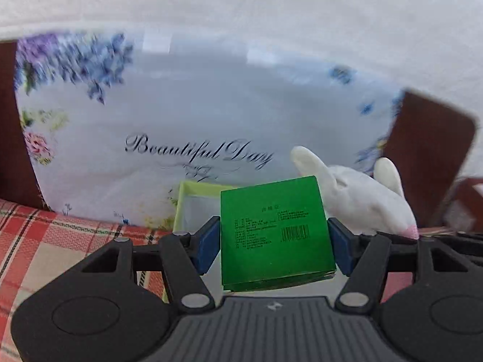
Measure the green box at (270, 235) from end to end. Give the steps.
Real size ≈ 5.5 cm
Opposite edges: (221, 244), (327, 226)
Apparent size = √((327 − 221)² + (244 − 226)²) = 108 px
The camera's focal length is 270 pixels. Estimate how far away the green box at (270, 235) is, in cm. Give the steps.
Distance from the camera = focal length × real size / apparent size = 270 × 5.5 / 108 = 13.8 cm
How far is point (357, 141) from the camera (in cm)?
33.3
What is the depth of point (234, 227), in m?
0.137
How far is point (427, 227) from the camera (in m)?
0.473
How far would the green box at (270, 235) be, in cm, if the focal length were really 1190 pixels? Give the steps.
Distance from the camera = focal length × real size / apparent size = 1190 × 5.5 / 108 = 60.6 cm
